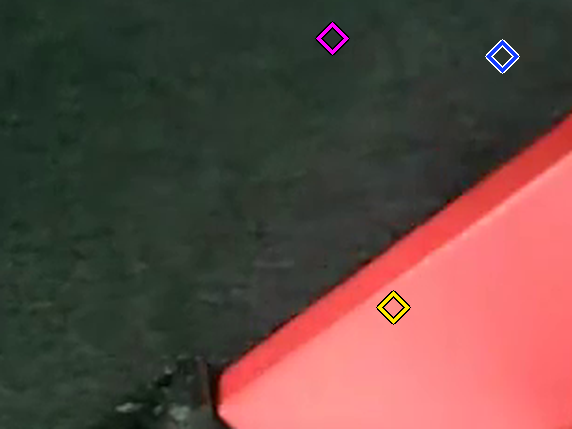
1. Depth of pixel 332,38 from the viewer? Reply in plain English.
The distance between the lens and pixel 332,38 is 9.0 centimeters.
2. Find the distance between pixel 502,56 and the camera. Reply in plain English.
The z-distance from the camera to pixel 502,56 is 9.0 centimeters.
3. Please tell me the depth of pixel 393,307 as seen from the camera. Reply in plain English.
The range from the camera to pixel 393,307 is 9.5 centimeters.
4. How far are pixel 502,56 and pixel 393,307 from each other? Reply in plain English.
Going straight from pixel 502,56 to pixel 393,307 covers 2.9 centimeters.
